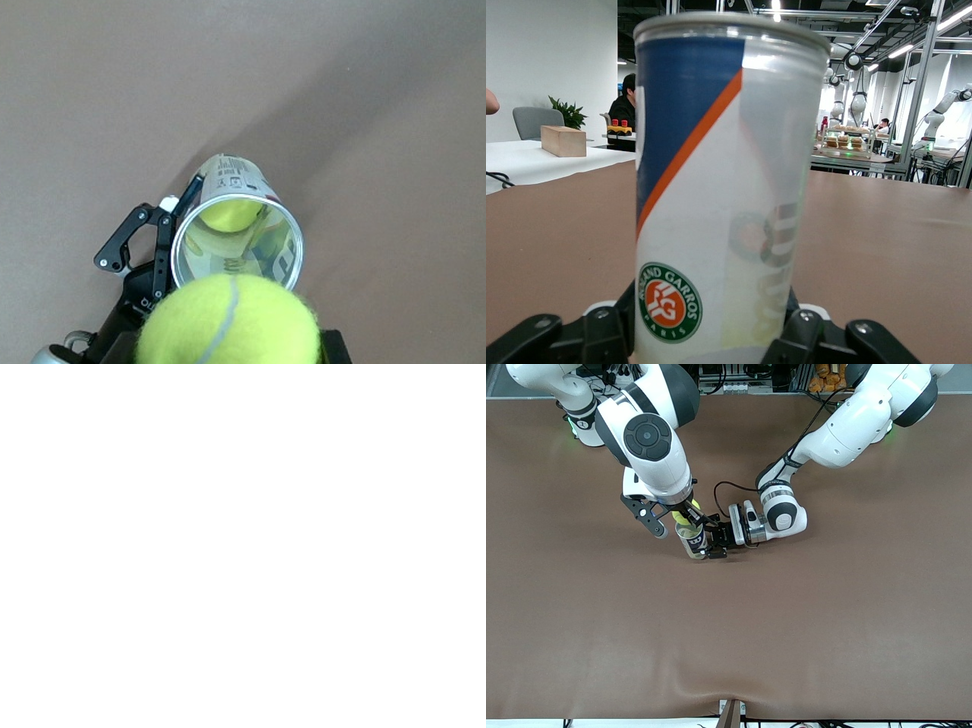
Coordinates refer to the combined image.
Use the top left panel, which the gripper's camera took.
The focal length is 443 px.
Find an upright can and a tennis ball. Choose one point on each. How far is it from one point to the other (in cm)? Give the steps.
Upright can: pixel (235, 239), depth ≈ 38.3 cm
Tennis ball: pixel (227, 351), depth ≈ 12.0 cm
Gap in the image plane ≈ 1.2 cm
Depth gap = 38.3 - 12.0 = 26.3 cm
Straight-line distance = √(gap in the image plane² + depth gap²) = √(1.2² + 26.3²) = 26.3 cm
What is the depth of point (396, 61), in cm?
43.8
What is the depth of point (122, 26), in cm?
40.5
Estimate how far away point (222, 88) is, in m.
0.426
